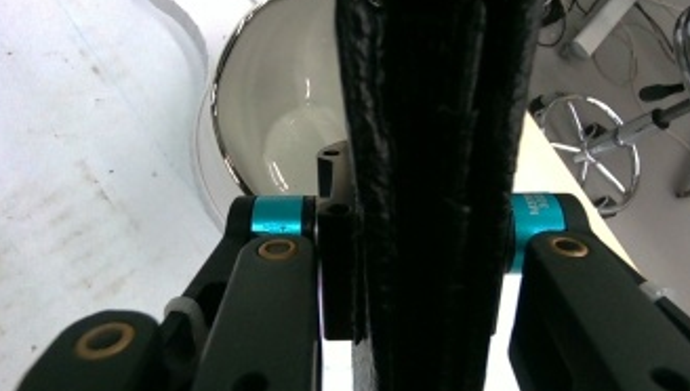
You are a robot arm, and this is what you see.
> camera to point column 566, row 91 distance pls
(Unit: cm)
Roughly 133.8 cm from the viewpoint.
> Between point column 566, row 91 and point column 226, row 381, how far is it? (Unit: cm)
I get 148.9 cm.
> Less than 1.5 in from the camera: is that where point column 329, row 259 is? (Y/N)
N
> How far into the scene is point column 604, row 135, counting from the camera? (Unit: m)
Depth: 1.070 m.
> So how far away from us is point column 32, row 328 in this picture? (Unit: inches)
I'd estimate 8.7 in.
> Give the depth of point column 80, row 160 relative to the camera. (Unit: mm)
That's 249 mm.
